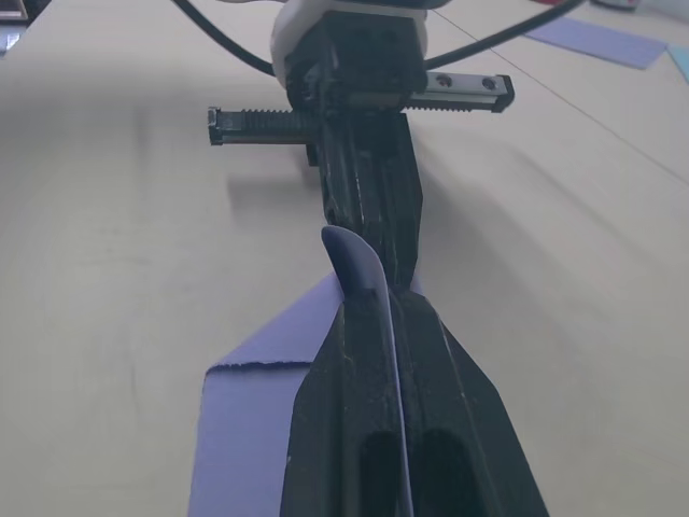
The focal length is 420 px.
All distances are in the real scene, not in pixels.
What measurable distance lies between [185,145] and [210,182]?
3.2cm

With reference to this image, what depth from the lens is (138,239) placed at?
0.16 m

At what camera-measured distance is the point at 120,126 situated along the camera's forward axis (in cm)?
21.2

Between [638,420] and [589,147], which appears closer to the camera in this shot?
[638,420]

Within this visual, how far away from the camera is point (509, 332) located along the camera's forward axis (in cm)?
14.9

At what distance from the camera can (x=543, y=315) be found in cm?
15.8

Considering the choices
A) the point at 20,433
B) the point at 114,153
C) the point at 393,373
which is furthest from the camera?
the point at 114,153

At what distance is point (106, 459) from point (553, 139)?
0.936 ft

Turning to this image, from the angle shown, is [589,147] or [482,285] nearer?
[482,285]

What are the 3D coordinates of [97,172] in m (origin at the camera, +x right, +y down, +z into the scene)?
(-0.109, -0.036, 0.185)

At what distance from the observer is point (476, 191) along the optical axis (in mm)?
214

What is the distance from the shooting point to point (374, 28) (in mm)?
141

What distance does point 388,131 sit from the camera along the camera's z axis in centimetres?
15.1

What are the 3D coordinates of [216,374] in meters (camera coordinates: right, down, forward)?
(-0.036, 0.033, 0.118)

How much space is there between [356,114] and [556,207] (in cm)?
12.3

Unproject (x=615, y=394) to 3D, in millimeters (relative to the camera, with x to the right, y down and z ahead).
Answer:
(88, 45, 136)

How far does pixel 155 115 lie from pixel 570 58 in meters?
0.38

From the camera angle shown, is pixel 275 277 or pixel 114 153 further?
pixel 114 153

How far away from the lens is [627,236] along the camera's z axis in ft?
0.67

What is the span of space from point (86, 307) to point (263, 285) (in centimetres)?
5.7

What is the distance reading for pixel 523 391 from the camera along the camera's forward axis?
0.435 ft

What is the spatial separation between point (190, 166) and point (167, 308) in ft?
0.27

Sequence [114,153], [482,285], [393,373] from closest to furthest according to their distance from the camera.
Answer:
[393,373]
[482,285]
[114,153]
